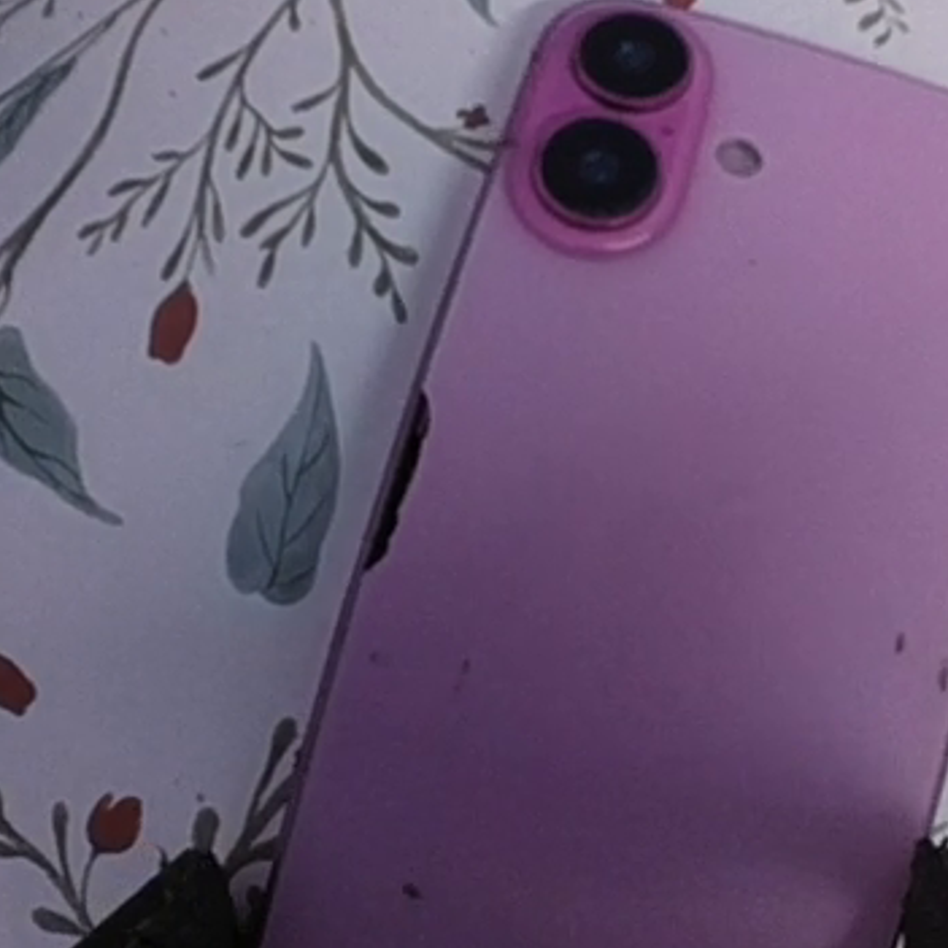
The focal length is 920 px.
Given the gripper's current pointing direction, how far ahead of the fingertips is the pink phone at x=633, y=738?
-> 11 millimeters
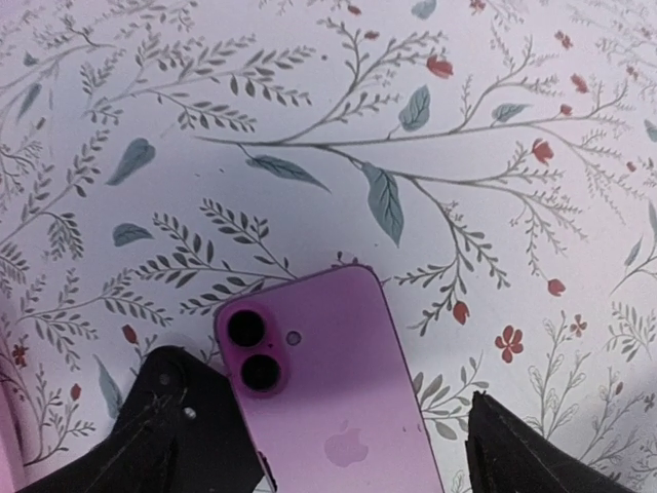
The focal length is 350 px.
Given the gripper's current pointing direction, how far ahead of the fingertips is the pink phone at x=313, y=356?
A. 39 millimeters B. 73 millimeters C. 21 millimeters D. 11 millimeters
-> A
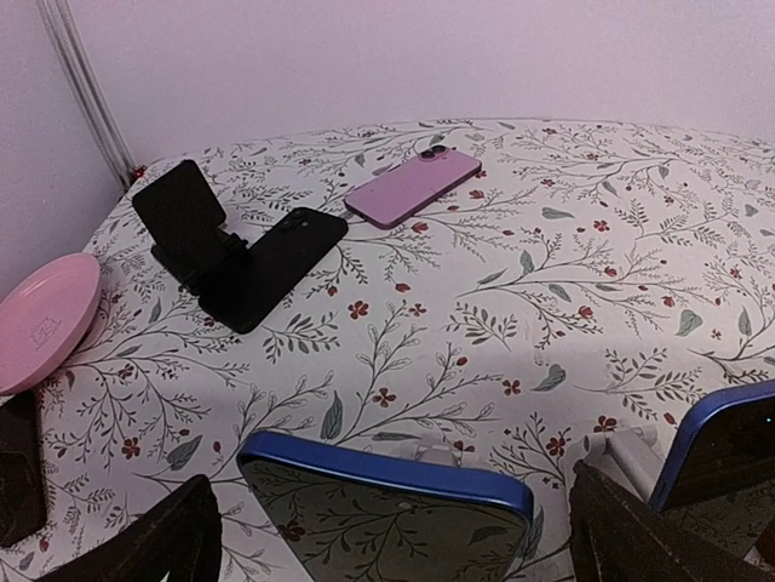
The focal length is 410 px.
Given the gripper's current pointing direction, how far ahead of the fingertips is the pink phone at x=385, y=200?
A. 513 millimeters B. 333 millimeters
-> B
